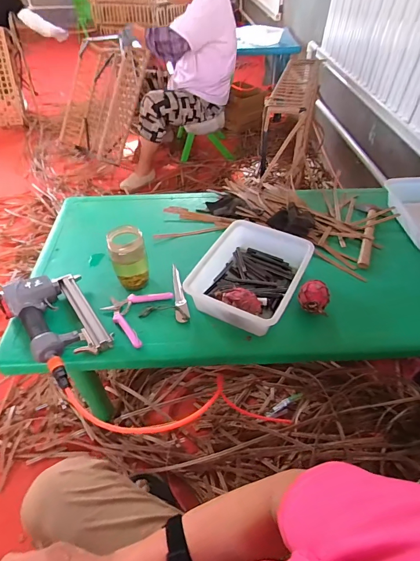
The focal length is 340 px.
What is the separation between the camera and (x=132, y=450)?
0.987 m

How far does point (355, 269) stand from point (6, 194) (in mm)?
1960

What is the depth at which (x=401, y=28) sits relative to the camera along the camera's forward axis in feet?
4.519

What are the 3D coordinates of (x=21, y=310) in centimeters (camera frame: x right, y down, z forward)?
(-38.4, 6.1, 69.5)

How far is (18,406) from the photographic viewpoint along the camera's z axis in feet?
3.566

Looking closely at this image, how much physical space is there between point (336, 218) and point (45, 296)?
2.749 ft

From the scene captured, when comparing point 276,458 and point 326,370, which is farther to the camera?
point 326,370

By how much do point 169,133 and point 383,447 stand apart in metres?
2.468

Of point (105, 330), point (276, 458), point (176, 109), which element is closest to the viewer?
point (105, 330)

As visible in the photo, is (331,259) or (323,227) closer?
(331,259)

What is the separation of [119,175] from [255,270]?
1569 millimetres

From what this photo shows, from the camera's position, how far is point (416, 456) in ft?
3.126

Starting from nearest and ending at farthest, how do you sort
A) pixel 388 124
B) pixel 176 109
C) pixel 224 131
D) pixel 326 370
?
1. pixel 326 370
2. pixel 388 124
3. pixel 176 109
4. pixel 224 131

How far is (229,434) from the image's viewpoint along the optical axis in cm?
102.9

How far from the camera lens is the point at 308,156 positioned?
8.216ft

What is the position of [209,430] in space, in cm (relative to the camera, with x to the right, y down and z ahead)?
(-0.1, 45.7, 104.3)

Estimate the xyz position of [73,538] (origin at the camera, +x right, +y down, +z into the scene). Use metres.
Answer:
(-0.181, 0.344, 0.454)

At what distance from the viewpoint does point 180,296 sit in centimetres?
77.3

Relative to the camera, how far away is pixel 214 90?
1.978 metres

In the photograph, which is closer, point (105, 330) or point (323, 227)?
point (105, 330)

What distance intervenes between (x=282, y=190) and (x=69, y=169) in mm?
1669

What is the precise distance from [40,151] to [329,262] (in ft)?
7.328

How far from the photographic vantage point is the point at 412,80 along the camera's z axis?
51.63 inches
